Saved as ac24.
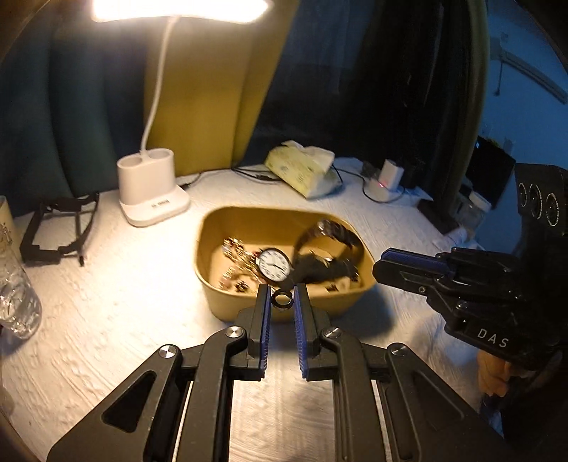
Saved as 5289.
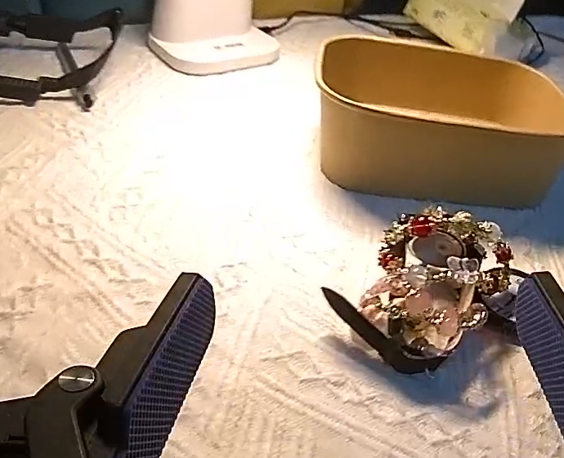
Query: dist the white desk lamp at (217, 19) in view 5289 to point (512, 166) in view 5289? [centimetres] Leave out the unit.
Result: 27.7
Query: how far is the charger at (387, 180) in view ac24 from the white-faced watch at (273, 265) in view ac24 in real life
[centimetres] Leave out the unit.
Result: 36.0
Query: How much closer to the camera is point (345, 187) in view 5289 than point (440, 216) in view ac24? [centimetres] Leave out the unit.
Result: 12.6
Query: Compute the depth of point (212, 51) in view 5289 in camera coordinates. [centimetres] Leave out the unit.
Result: 39.3
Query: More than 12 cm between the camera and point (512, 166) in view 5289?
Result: Yes
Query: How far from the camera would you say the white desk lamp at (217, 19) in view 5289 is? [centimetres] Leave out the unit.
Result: 40.1
